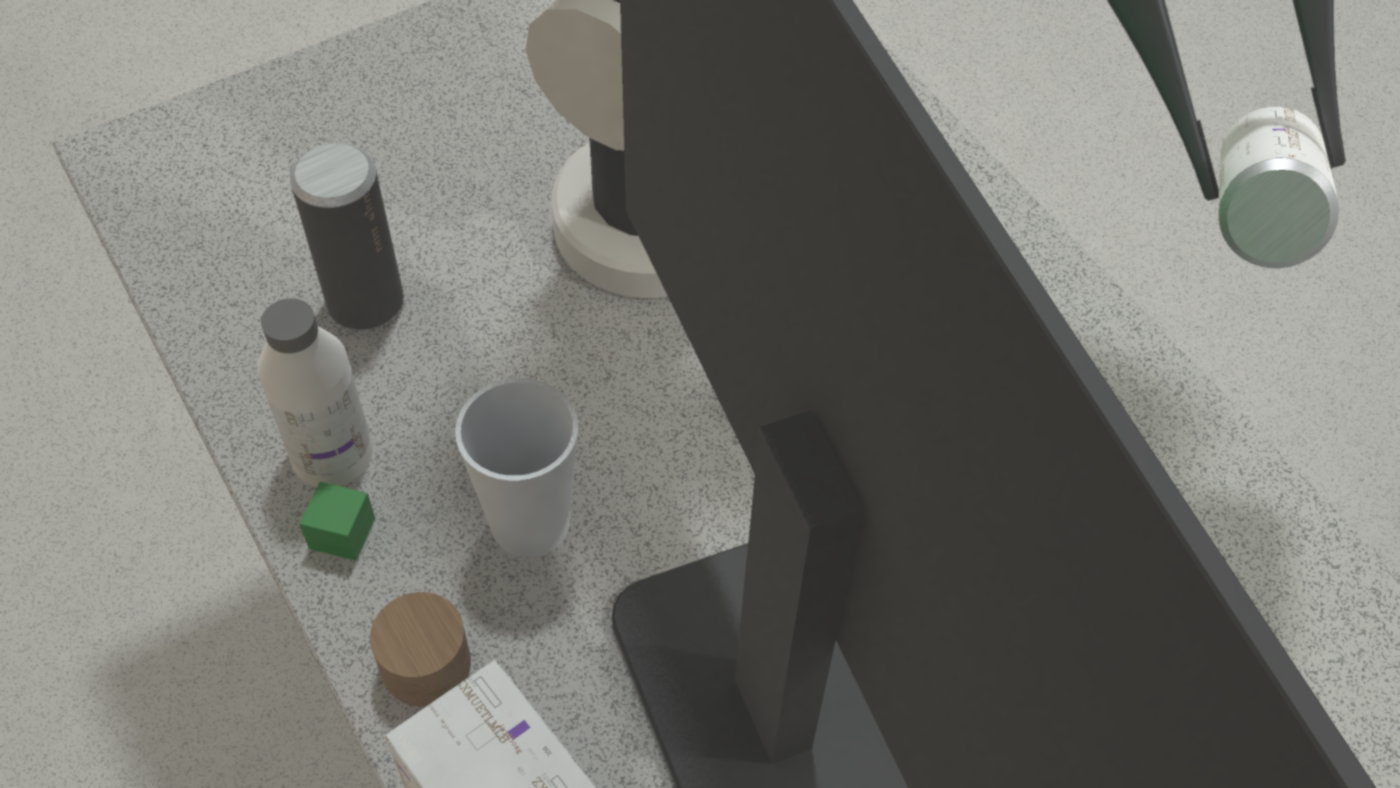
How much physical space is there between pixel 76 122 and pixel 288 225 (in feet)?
3.582

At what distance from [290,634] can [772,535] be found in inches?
40.67

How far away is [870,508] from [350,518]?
15.74 inches

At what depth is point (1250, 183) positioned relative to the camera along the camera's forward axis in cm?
71.3

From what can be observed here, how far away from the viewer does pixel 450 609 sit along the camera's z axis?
882mm

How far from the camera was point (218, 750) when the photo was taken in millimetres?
1537

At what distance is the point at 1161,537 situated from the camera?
0.414 m

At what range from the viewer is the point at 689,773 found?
86.2 centimetres

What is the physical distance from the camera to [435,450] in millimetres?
991

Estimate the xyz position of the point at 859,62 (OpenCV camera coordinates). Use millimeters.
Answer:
(54, -111, 513)

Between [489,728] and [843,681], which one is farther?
[843,681]

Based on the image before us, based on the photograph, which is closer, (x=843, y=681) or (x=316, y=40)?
(x=843, y=681)

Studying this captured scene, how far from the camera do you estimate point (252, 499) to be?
3.176 ft

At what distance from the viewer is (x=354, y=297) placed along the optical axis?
3.315 ft

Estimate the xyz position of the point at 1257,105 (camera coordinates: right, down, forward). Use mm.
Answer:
(761, -394, 2086)

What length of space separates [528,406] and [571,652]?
149 mm
